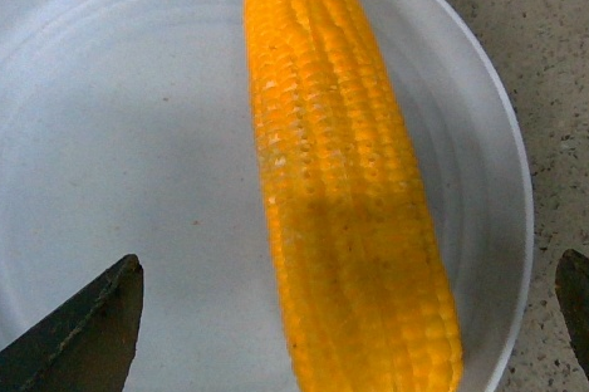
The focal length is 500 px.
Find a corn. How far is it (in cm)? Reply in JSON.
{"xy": [372, 331], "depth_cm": 12.7}
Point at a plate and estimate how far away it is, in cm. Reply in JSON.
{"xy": [78, 136], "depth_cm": 18.7}
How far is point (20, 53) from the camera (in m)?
0.189
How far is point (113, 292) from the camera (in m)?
0.086
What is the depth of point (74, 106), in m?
0.190
